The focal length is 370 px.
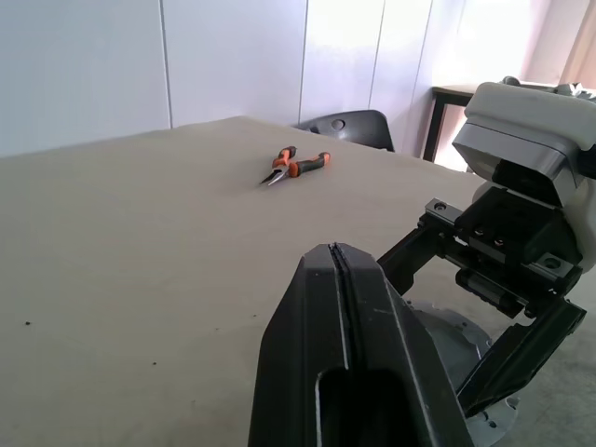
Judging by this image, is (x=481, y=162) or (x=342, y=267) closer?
(x=342, y=267)

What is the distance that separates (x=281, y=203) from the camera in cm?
41.6

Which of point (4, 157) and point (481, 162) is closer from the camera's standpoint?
point (481, 162)

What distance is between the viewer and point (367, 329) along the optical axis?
6.2 centimetres

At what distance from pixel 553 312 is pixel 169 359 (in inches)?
7.55

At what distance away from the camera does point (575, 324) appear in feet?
0.482

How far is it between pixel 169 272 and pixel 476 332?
0.215 m

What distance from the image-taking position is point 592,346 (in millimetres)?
242

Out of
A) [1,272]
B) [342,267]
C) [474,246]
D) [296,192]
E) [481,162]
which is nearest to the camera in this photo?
[342,267]

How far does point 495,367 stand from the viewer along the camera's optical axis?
13.1cm

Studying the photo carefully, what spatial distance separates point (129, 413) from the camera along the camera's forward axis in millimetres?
177

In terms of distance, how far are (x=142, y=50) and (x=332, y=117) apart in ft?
1.767

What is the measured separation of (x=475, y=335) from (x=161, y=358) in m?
0.175

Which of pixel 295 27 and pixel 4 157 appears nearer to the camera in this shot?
pixel 4 157

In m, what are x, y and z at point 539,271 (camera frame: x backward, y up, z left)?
(-0.154, -0.020, -0.102)

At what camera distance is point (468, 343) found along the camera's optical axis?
19.2 centimetres

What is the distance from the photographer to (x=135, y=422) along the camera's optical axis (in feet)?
0.570

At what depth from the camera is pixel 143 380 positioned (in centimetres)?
19.5

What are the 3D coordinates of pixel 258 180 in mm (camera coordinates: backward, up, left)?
(-474, 57, 51)

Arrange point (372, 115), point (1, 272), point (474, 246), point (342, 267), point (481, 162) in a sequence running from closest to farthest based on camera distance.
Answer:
point (342, 267)
point (481, 162)
point (474, 246)
point (1, 272)
point (372, 115)

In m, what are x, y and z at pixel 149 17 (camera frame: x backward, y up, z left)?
(-0.582, 0.334, 0.238)

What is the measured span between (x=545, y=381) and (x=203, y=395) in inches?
7.77

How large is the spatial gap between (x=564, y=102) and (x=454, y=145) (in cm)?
3.8
